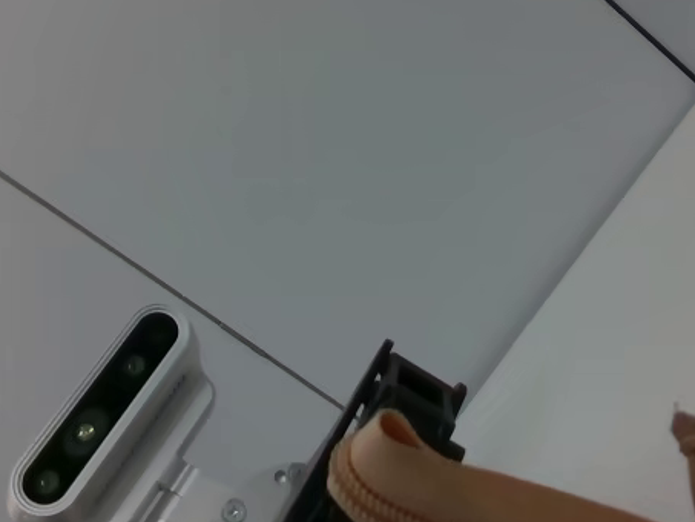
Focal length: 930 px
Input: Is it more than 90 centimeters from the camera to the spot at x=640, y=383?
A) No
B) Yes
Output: A)
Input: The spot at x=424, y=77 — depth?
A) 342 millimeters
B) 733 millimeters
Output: B)
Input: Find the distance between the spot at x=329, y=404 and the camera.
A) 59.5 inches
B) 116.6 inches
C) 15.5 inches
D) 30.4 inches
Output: D)
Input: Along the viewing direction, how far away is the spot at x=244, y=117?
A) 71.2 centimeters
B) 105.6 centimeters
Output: A)
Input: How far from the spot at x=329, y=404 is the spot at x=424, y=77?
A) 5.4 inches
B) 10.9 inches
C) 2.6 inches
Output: B)
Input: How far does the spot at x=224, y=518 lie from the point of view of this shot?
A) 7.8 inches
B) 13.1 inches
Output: B)
